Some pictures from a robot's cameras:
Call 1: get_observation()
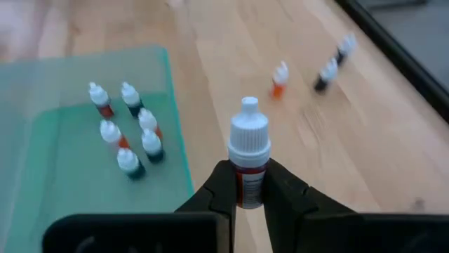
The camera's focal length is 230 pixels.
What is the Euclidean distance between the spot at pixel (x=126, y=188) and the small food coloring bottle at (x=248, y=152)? Approx. 19.2 centimetres.
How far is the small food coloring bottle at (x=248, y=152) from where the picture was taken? Approx. 8.9 centimetres.
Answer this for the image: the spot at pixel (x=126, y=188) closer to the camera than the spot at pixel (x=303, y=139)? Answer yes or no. Yes.
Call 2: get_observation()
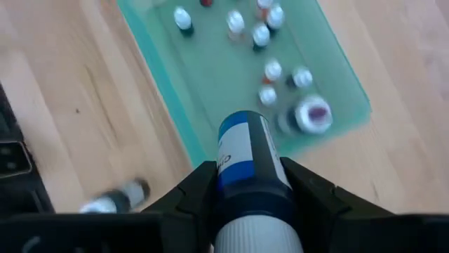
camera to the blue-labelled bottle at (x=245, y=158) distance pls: Approx. 8.5 centimetres.
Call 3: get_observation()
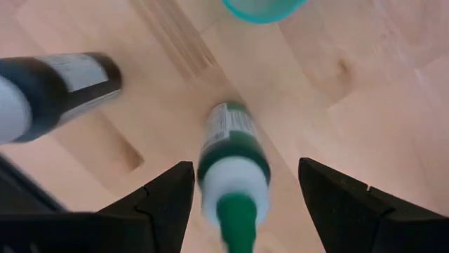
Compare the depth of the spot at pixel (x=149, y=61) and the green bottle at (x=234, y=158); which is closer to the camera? The green bottle at (x=234, y=158).
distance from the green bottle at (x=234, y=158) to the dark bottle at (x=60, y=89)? Approx. 8.7 centimetres.
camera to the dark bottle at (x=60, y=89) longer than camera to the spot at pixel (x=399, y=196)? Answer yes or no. No.
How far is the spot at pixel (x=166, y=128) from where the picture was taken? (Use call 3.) Approx. 18.0 centimetres.
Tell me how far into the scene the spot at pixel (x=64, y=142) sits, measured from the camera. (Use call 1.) Approx. 26.1 centimetres.
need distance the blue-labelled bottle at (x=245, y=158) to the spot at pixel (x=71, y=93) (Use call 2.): Approx. 30.8 centimetres.
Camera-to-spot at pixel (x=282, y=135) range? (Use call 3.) Approx. 18.0 centimetres.
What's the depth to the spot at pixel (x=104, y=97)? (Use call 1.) Approx. 25.8 centimetres.
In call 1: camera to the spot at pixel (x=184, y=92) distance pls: Approx. 31.3 centimetres.
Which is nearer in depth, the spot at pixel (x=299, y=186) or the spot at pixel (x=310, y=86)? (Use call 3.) The spot at pixel (x=310, y=86).
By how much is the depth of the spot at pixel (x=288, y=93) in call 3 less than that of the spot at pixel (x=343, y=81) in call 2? 12.3 centimetres.
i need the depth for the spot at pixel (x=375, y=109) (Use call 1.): Approx. 31.2 centimetres.
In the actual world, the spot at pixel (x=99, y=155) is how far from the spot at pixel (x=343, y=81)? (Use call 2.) Approx. 33.1 centimetres.
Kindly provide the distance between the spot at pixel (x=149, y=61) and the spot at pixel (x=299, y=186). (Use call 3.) Approx. 15.9 centimetres.
